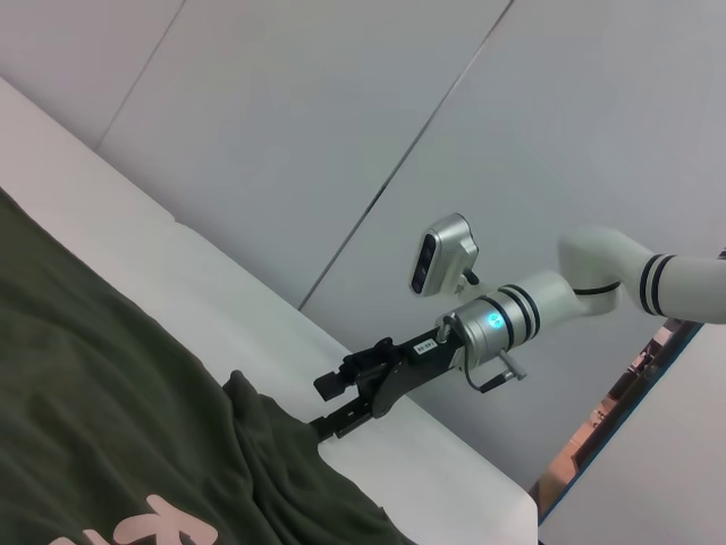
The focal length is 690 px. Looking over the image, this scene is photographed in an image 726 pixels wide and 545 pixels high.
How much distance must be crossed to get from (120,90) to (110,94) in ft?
0.06

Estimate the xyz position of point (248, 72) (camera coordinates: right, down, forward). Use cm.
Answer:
(-14.5, -28.0, 94.7)

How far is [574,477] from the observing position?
7.354 feet

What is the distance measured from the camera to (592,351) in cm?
86.3

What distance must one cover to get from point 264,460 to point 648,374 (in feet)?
7.03

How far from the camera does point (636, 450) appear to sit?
6.968 ft

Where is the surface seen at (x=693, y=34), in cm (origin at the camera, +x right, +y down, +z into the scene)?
(39.2, -28.2, 81.0)

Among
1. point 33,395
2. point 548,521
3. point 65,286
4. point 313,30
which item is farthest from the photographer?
point 548,521

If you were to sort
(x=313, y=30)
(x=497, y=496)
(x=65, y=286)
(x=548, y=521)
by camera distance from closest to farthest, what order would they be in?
(x=65, y=286), (x=497, y=496), (x=313, y=30), (x=548, y=521)

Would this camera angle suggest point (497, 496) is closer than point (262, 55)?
Yes

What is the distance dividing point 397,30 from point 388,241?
10.68 inches

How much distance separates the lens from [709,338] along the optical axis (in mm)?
2081

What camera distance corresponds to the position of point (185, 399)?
48.8 centimetres

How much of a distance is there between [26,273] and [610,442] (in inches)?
78.14

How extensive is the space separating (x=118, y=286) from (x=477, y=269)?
18.02 inches

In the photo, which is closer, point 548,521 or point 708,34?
point 708,34

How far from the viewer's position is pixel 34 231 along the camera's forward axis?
0.61 m

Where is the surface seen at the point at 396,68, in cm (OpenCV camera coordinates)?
(5.3, -27.0, 89.8)

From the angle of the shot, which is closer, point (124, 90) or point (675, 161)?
point (675, 161)

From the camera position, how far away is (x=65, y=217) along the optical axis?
2.273 feet

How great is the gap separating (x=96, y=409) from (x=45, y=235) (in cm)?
24.8

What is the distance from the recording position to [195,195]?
97.7 cm

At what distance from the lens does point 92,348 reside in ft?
1.56
